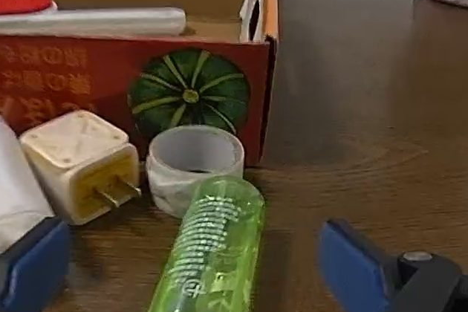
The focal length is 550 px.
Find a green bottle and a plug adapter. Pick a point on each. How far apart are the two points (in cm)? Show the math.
Green bottle: at (210, 268), depth: about 18.0 cm
Plug adapter: at (84, 164), depth: about 23.6 cm
Gap in the image plane: about 6.1 cm
Depth gap = 23.6 - 18.0 = 5.6 cm
Distance = sqrt(gap in the image plane^2 + depth gap^2) = sqrt(6.1^2 + 5.6^2) = 8.3 cm
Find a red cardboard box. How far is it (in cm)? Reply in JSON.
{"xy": [17, 97], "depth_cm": 28.6}
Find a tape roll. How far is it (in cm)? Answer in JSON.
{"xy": [195, 157], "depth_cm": 26.2}
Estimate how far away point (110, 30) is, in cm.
44.0
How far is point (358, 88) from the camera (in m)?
0.38
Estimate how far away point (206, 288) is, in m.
0.17
